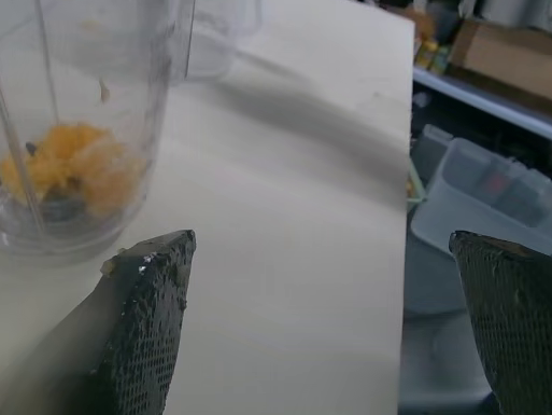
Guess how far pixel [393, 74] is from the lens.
50.9cm.
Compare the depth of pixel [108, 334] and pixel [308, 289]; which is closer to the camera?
Pixel [108, 334].
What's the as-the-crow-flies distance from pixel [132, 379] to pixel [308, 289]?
20.5cm.
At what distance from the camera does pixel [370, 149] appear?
38.4cm.
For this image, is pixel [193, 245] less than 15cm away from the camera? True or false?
True.
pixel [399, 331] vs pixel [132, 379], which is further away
Pixel [399, 331].
